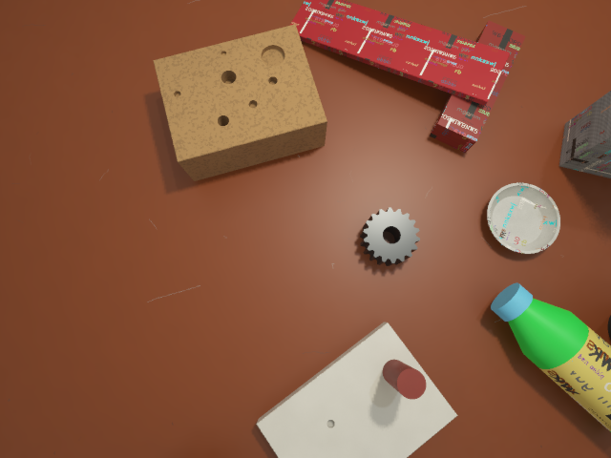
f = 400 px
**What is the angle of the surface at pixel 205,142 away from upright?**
90 degrees.

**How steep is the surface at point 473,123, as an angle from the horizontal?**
0 degrees.

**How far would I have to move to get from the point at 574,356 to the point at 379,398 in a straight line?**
146 millimeters.

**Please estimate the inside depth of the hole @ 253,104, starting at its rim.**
5 millimeters.

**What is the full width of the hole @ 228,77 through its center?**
13 millimeters.

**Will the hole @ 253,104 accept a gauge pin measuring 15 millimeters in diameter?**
No.

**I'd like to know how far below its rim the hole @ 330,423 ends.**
4 millimeters.

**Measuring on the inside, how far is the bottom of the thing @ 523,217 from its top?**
10 millimeters.

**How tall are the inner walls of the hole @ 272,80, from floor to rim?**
7 millimeters.

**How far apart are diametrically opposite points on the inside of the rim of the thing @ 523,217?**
59 millimeters.

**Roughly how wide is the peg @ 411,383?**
20 millimeters.

